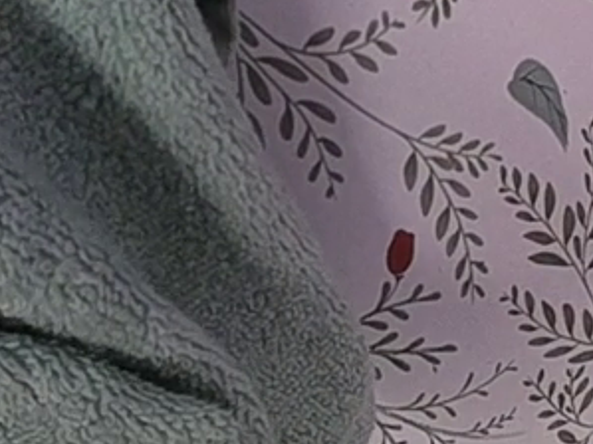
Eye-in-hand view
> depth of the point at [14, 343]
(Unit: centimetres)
8.4cm
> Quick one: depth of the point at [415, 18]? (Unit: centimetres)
13.5cm
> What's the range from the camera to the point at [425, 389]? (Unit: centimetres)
15.4cm
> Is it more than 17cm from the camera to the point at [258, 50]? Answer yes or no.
No
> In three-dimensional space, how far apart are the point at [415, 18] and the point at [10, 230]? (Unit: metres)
0.092m
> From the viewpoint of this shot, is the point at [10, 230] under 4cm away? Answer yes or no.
No
